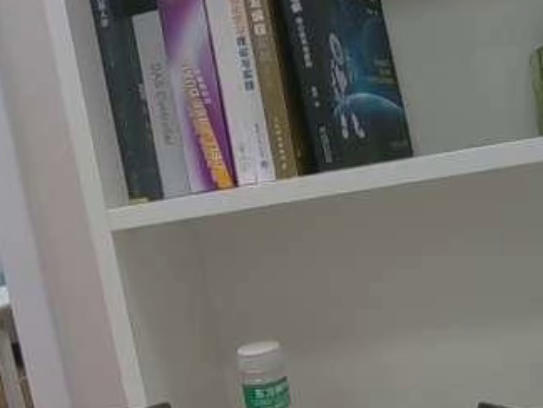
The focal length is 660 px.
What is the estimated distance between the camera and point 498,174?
65.7 centimetres

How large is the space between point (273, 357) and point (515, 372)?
1.188 ft

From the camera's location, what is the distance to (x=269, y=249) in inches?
30.67

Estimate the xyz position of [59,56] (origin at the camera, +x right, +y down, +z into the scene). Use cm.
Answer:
(-15.9, -11.0, 51.0)

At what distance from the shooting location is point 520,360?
738mm

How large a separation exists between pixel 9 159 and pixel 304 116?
434 mm

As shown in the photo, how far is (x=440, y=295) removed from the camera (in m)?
0.749

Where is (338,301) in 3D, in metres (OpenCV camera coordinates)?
(0.079, 0.116, 0.769)

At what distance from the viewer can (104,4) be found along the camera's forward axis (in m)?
0.593

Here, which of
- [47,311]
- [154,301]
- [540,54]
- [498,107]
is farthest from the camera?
[47,311]

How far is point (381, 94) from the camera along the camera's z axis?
2.222 feet

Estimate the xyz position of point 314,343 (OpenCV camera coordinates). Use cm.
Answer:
(5.2, 16.7, 77.8)

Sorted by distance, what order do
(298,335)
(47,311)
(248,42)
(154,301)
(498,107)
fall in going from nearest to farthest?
1. (248,42)
2. (154,301)
3. (498,107)
4. (298,335)
5. (47,311)

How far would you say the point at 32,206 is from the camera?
832mm

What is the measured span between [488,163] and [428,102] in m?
0.311

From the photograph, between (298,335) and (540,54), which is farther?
(298,335)

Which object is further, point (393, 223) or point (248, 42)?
point (393, 223)

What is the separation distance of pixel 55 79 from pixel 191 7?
8.26 inches

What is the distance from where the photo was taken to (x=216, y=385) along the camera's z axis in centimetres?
76.6

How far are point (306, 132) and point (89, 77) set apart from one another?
190 millimetres

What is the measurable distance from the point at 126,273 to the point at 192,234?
21.4 cm

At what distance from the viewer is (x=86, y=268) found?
0.762m

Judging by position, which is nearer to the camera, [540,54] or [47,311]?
[540,54]
